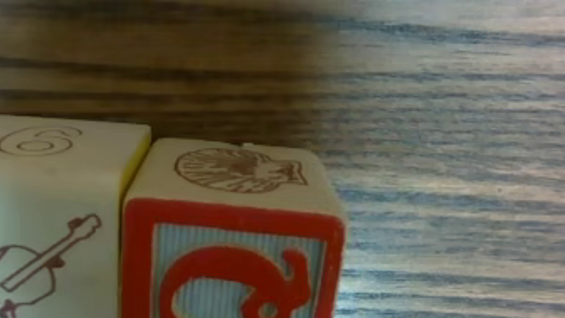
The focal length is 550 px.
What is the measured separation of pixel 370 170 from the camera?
4.03 inches

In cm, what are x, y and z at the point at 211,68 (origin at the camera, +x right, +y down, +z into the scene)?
(-1.3, -1.6, 9.5)

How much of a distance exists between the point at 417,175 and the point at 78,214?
0.06 m

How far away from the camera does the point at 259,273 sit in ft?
0.23

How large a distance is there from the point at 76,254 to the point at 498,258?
7.9 cm

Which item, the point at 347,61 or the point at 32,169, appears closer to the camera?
the point at 32,169

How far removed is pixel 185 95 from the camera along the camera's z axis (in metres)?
0.10

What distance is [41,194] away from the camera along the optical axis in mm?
67

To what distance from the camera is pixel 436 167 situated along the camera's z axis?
4.06 inches

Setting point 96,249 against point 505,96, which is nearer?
point 96,249

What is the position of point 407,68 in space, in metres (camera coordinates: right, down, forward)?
(0.021, -0.015, 0.097)

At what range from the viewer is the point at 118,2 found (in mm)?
90

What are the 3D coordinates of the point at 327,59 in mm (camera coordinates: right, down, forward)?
(7, -17, 96)

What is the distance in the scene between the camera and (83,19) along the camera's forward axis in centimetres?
9.0

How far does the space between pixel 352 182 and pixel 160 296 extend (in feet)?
0.15

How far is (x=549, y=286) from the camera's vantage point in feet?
0.37

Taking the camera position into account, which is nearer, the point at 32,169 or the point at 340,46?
the point at 32,169

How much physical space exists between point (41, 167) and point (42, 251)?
0.038 feet

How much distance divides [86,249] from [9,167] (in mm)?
15

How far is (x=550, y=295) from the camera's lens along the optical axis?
113 mm
